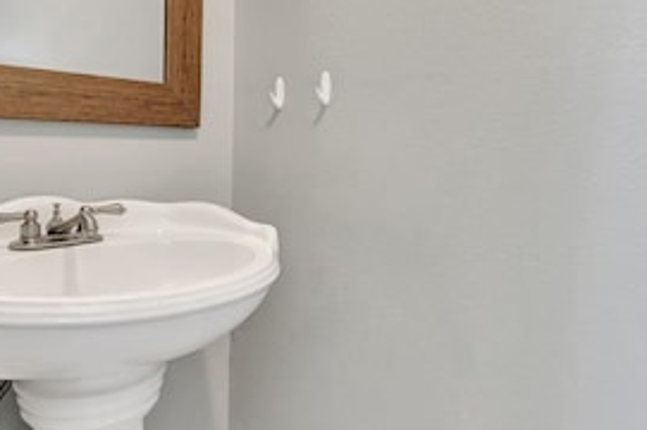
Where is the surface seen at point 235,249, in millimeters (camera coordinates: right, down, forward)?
(-156, 58, 1099)

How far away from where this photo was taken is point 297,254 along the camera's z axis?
1274 millimetres

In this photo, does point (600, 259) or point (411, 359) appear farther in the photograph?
point (411, 359)

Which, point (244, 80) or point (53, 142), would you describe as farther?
point (244, 80)

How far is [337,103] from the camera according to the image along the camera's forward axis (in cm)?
116

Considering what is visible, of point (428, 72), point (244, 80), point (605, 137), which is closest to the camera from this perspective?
point (605, 137)

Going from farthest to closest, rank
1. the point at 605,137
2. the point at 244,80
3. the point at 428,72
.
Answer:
the point at 244,80 > the point at 428,72 > the point at 605,137

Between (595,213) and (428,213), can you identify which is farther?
(428,213)

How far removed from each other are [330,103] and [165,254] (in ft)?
1.44

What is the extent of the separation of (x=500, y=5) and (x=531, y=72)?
5.3 inches

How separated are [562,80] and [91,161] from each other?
2.96ft

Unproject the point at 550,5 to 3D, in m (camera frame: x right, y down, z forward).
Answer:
(0.38, -0.35, 0.87)

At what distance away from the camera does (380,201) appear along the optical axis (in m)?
1.12

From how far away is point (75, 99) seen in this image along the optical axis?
3.63ft

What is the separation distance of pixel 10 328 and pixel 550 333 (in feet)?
2.56

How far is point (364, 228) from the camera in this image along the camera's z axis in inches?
45.6

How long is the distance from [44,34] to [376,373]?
908mm

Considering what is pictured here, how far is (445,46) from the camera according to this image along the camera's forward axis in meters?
1.00

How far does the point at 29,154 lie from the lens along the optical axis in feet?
3.57

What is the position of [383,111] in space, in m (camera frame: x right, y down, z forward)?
(0.13, -0.21, 1.09)

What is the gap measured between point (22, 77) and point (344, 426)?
0.92 m

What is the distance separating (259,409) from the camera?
4.60 feet

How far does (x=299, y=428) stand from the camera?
4.34 ft
